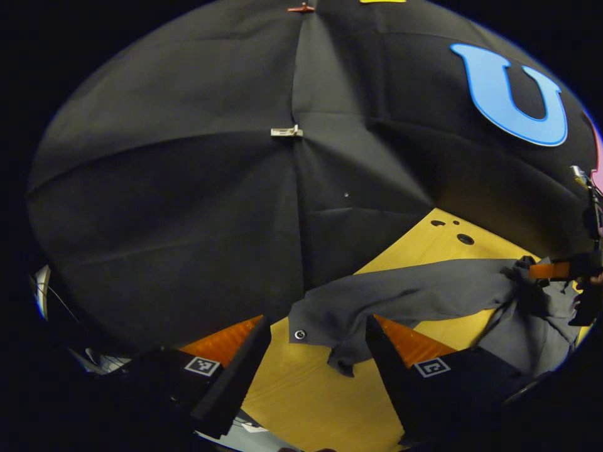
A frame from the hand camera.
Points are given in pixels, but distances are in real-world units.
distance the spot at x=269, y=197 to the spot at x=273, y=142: 169 millimeters
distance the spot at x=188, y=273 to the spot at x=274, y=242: 265 millimeters
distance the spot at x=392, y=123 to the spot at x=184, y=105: 542 millimeters
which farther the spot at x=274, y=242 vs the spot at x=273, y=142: the spot at x=274, y=242
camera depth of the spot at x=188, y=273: 448 millimeters
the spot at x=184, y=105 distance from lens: 327 millimeters
